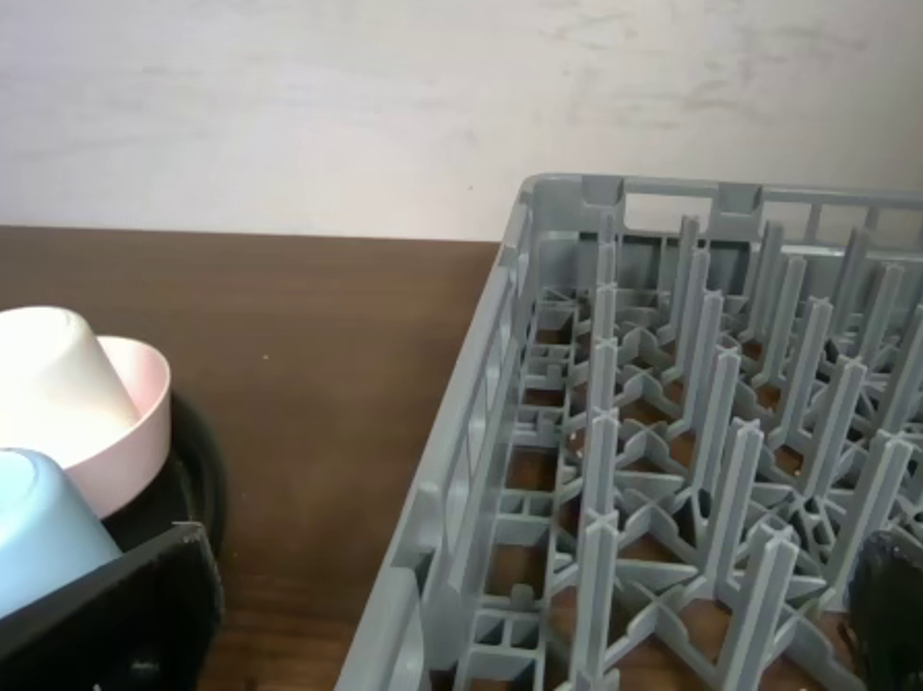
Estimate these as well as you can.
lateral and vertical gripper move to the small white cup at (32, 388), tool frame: left: 8.5 inches, down: 3.0 inches
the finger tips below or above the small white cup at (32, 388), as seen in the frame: below
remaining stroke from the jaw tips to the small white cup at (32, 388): 6.8 inches
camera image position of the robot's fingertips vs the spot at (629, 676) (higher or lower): higher
